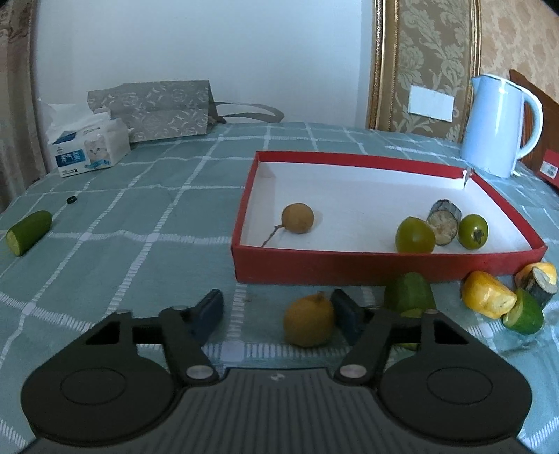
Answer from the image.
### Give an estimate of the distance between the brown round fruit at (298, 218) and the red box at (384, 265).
approx. 3.2 inches

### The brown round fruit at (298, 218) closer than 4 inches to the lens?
nope

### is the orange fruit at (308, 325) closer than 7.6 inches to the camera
yep

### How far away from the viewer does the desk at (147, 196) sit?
approx. 11.3 inches

